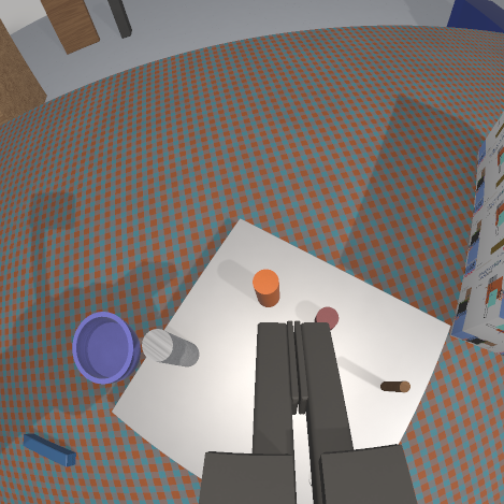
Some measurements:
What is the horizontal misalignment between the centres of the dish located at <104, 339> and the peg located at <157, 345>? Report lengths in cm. 7.2
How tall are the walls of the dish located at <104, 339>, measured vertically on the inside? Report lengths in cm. 1.5
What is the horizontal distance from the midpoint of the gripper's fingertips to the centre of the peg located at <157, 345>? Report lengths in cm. 7.4
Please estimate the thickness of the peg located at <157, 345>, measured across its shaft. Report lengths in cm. 1.9
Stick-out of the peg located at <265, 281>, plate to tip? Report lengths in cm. 3.7
